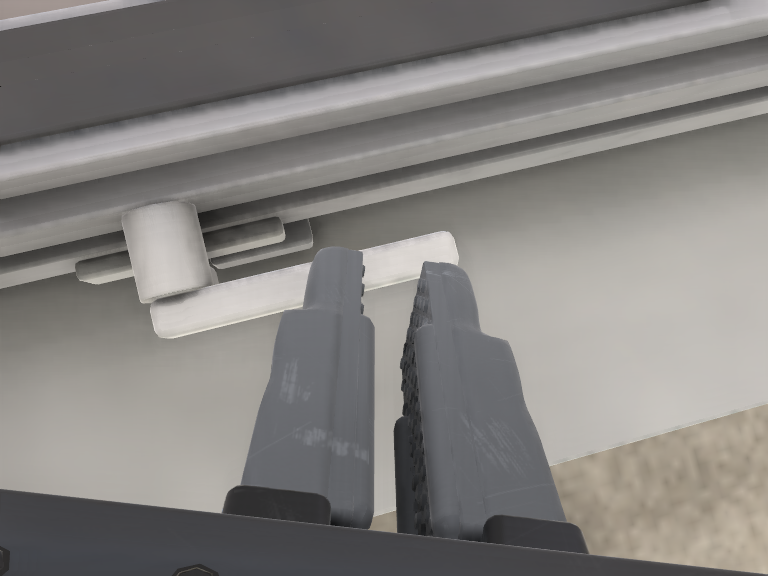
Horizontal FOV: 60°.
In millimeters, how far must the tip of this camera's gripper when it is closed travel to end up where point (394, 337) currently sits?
125

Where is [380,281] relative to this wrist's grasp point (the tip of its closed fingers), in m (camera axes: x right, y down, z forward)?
(-0.001, -0.007, 0.046)

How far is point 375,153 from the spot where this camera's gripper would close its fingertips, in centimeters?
6.4

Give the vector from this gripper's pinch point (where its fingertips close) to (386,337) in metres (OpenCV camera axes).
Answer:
(0.001, 0.016, 0.123)

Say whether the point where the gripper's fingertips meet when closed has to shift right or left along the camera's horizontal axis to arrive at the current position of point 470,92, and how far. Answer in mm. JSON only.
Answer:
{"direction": "right", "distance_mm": 25}

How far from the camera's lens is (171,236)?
19.0 centimetres

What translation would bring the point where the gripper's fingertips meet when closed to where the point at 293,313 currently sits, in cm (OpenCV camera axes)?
(-1.6, 0.0, -3.6)

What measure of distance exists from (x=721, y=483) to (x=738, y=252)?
0.593 m

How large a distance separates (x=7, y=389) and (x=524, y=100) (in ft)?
0.724

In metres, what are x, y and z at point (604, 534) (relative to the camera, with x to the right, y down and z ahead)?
(0.252, 0.282, 0.762)

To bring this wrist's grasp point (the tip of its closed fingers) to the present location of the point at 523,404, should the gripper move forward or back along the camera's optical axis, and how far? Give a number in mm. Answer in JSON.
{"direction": "back", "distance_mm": 48}

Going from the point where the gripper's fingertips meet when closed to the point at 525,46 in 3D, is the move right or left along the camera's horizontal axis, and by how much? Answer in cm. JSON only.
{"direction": "right", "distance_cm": 4.0}

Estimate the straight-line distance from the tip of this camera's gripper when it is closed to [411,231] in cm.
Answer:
13.1

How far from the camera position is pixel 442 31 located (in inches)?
7.09

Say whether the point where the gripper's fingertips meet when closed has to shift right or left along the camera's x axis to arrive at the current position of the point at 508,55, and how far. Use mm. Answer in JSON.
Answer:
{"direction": "right", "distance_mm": 35}

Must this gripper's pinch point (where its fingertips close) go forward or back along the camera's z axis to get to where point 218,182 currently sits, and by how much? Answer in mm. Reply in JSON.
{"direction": "forward", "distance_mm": 39}

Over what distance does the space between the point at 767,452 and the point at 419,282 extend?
80.9 cm

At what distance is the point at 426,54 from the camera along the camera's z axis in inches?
7.08

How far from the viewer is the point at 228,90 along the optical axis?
173 mm

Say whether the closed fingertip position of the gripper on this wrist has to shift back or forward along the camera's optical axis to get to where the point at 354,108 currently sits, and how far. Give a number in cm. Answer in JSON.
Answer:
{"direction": "forward", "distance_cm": 2.9}
